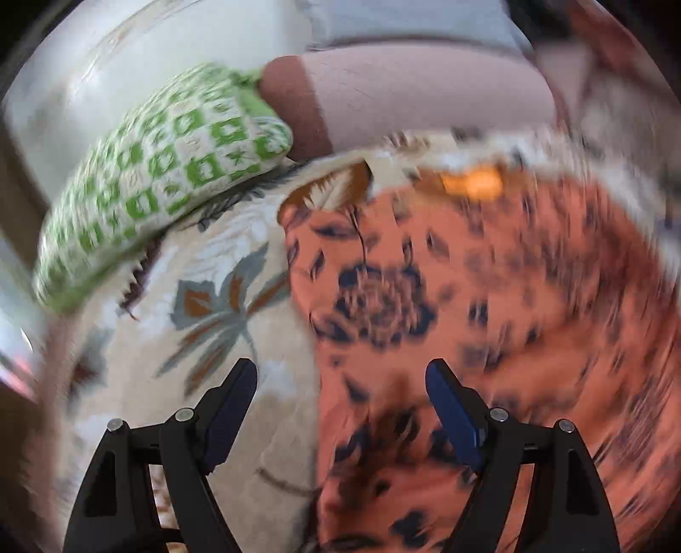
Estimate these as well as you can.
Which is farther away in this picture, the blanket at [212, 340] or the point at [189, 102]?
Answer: Farther: the point at [189, 102]
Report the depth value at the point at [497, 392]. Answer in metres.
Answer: Depth: 0.110 metres.
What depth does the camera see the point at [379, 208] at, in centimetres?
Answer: 23.8 centimetres or so.
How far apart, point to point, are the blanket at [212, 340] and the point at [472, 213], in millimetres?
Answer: I'd say 249 millimetres.
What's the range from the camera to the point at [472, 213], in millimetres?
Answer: The depth is 213 millimetres.
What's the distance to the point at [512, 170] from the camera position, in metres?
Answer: Estimated at 0.257 metres.
